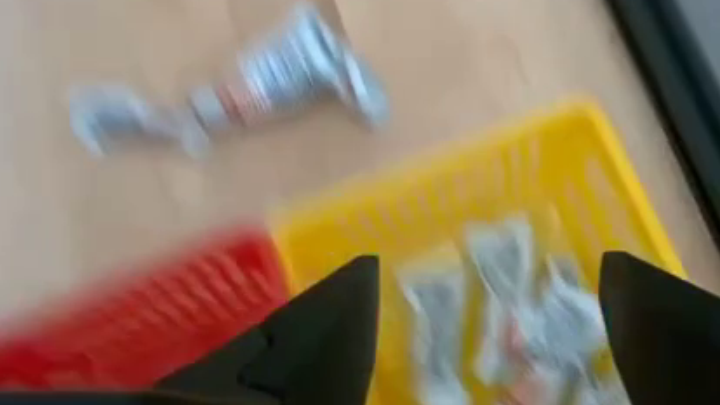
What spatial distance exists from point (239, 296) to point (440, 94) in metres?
0.11

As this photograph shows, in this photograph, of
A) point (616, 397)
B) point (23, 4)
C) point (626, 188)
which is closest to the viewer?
point (626, 188)

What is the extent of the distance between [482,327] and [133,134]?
17.2cm

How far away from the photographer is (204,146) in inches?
9.94

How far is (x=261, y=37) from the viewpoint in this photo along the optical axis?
257 millimetres

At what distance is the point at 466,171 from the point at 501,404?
85 mm

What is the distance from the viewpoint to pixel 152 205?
0.826 ft

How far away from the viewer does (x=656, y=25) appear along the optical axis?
206 mm

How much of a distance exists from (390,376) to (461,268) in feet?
0.16

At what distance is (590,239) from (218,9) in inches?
7.56

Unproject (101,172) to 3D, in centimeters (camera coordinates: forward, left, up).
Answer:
(25.9, 11.1, 1.3)

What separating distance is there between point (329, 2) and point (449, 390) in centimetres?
17.2

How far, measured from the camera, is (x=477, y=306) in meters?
0.21

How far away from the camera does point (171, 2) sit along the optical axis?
269 mm

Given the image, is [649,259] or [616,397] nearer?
[649,259]

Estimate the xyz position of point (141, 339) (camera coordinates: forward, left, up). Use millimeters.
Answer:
(227, 82, -52)

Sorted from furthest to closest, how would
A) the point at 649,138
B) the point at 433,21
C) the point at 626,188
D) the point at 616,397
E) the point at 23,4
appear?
the point at 23,4, the point at 433,21, the point at 649,138, the point at 616,397, the point at 626,188

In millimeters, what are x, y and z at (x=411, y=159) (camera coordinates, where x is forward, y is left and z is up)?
(233, -22, 18)

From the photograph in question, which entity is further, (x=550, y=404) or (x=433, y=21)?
(x=433, y=21)

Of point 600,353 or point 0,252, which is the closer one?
point 600,353

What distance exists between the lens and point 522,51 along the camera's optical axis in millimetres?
232

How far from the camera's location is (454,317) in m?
0.21

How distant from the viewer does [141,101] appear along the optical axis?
0.26 meters
